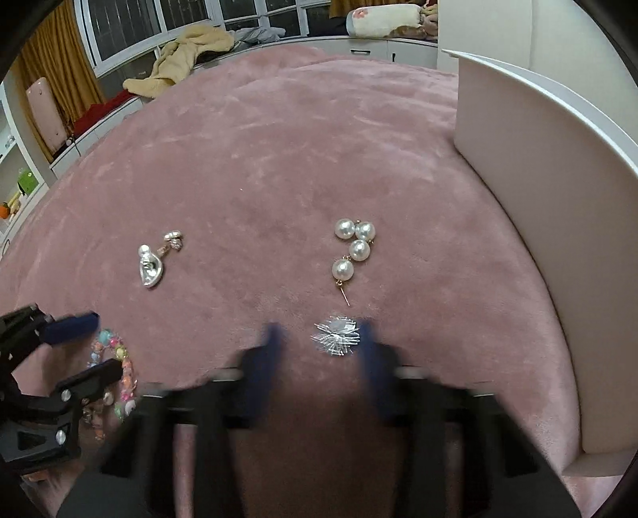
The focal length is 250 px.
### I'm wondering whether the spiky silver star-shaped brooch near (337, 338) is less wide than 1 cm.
No

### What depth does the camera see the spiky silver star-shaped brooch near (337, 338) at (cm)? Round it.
11 cm

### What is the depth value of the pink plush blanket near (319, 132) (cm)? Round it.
21 cm

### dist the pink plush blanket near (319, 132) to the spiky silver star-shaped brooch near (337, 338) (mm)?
187 mm

